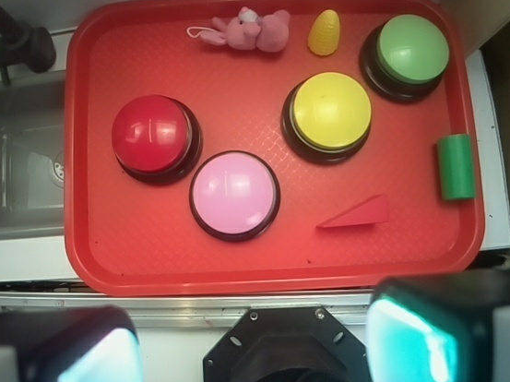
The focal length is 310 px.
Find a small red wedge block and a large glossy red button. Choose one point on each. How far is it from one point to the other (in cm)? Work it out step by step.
Small red wedge block: pixel (358, 215), depth ~ 28.0 cm
Large glossy red button: pixel (154, 135), depth ~ 27.0 cm
Gap in the image plane ~ 19.8 cm
Depth gap = 28.0 - 27.0 = 1.0 cm
Distance = sqrt(gap in the image plane**2 + depth gap**2) = sqrt(19.8**2 + 1.0**2) = 19.8 cm
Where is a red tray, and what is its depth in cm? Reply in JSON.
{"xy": [142, 259], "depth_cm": 30.2}
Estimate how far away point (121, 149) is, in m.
0.27
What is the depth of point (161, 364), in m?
0.30
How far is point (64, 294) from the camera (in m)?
0.30
